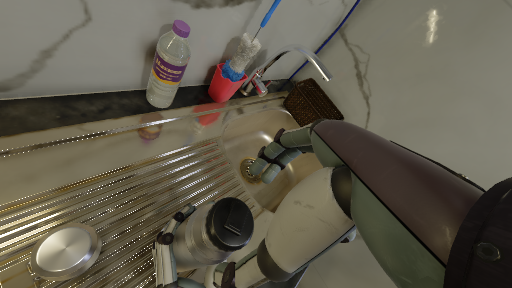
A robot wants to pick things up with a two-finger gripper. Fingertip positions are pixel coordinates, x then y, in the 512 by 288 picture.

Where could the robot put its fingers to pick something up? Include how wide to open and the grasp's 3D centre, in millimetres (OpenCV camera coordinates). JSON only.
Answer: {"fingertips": [[29, 286], [101, 223]], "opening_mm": 87, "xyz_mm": [-252, 145, 258]}

